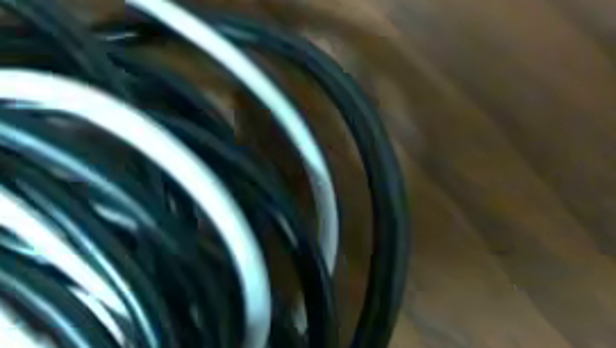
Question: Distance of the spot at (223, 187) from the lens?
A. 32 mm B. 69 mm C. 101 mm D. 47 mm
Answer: C.

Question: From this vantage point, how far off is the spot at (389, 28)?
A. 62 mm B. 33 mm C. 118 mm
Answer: C.

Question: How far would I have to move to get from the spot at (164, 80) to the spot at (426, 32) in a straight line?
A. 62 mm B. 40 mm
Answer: B.

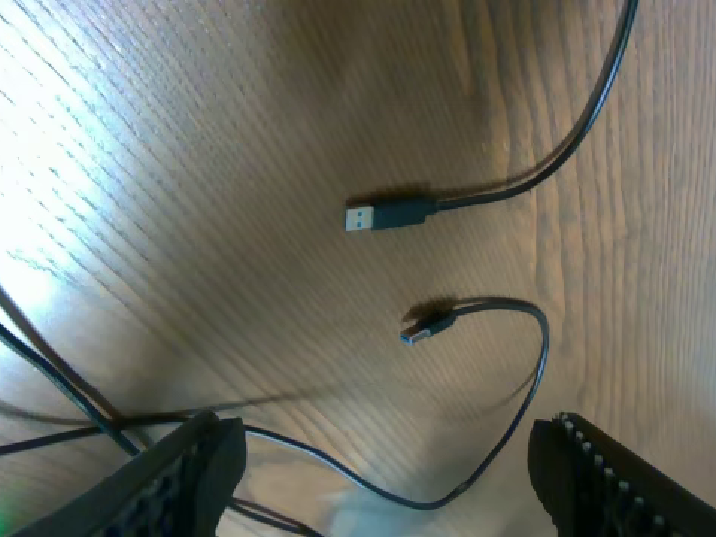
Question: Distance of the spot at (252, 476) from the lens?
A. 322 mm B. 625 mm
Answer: A.

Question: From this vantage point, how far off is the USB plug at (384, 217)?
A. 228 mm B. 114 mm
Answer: A.

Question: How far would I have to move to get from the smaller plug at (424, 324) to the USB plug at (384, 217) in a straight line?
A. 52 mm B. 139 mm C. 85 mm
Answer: C.

